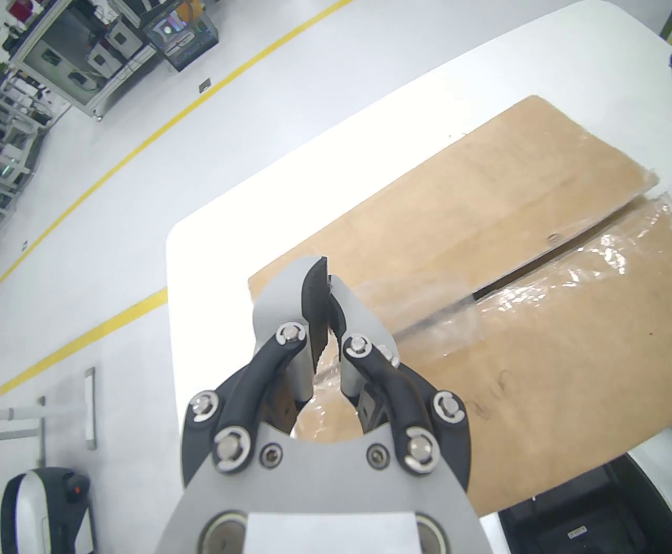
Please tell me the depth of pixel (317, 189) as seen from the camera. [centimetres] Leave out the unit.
45.9
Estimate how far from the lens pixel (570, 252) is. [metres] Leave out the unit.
0.165
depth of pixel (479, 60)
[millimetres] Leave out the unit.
402
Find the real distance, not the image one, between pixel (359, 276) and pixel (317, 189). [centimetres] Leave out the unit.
29.5
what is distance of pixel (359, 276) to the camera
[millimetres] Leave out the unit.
218
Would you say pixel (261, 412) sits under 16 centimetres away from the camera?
Yep
